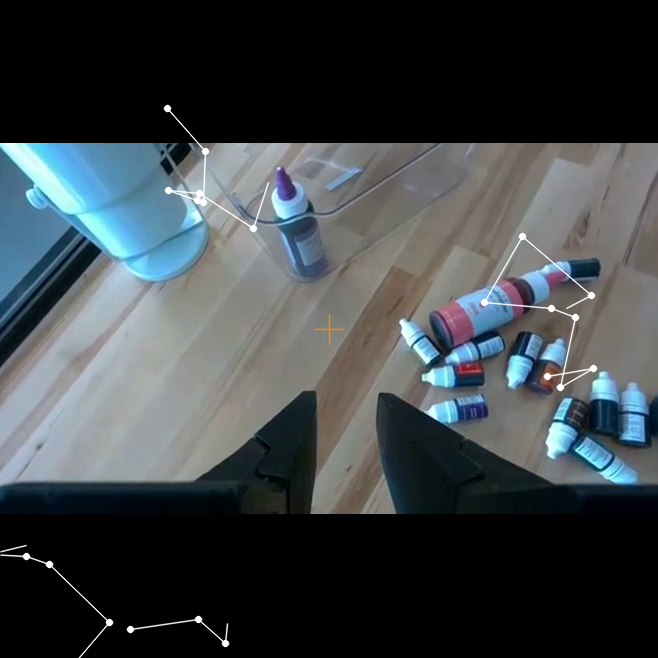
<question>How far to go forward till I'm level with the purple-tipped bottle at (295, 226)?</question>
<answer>22.6 centimetres</answer>
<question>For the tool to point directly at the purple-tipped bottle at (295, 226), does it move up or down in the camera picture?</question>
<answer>up</answer>
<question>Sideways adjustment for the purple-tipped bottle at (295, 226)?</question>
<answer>left: 3.1 centimetres</answer>
